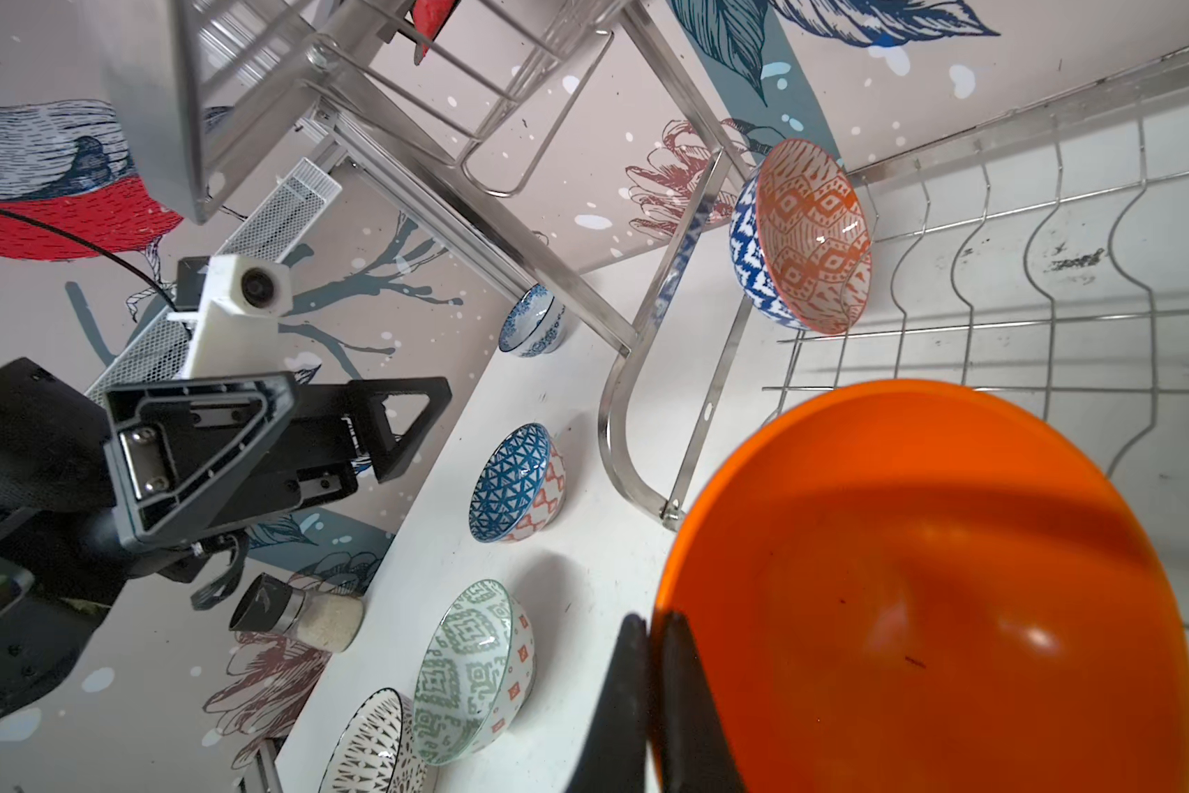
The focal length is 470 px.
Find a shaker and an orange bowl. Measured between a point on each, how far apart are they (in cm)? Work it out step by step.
Shaker: at (298, 612), depth ≈ 59.0 cm
Orange bowl: at (930, 593), depth ≈ 12.5 cm
Offset in the image plane ≈ 57.1 cm
Depth offset = 59.0 - 12.5 = 46.5 cm
Straight-line distance = √(offset in the image plane² + depth offset²) = √(57.1² + 46.5²) = 73.6 cm
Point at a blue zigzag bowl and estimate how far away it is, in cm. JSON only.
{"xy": [806, 239], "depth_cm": 32.7}
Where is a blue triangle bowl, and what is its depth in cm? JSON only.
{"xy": [516, 481], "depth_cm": 51.8}
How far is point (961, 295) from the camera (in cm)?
32.1
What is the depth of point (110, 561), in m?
0.254
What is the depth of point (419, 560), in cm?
61.4
